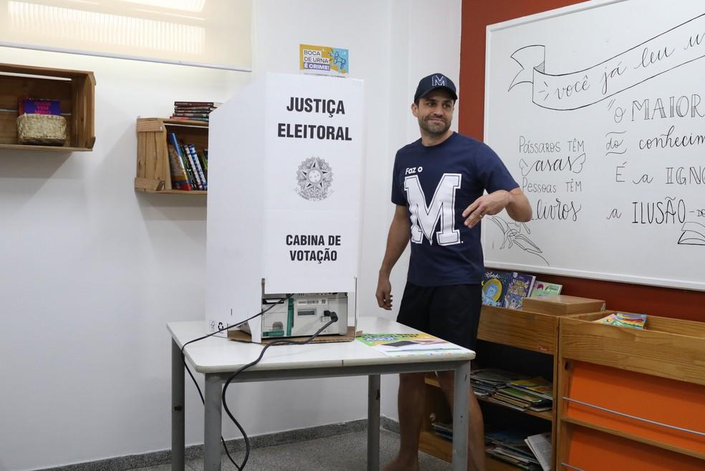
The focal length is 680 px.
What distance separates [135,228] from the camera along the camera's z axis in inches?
124

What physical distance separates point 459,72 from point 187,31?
150 centimetres

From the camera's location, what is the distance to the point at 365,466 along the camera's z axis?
3.24 m

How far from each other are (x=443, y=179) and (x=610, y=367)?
0.96 m

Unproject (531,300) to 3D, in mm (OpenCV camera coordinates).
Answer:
(766, 281, 2918)

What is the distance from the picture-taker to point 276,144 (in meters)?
1.99

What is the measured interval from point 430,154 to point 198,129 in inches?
44.6

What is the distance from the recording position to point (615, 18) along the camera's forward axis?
9.75 feet

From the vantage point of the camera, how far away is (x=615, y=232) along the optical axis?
9.68 ft

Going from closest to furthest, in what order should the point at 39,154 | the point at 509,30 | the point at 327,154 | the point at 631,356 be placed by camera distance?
the point at 327,154, the point at 631,356, the point at 39,154, the point at 509,30

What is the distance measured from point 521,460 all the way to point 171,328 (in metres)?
1.62

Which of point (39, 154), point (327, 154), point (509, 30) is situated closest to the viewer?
point (327, 154)

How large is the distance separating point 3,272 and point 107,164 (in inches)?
25.1

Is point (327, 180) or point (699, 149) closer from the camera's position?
point (327, 180)

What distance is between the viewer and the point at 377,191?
383 cm

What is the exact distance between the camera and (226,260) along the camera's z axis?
2244 millimetres

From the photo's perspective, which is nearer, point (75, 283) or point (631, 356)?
point (631, 356)

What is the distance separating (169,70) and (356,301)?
1691 millimetres

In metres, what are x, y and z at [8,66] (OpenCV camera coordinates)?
(-1.34, -0.66, 2.66)

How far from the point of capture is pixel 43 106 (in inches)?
112

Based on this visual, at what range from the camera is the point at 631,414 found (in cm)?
251

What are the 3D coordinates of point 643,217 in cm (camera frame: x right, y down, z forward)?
(122, -7, 285)
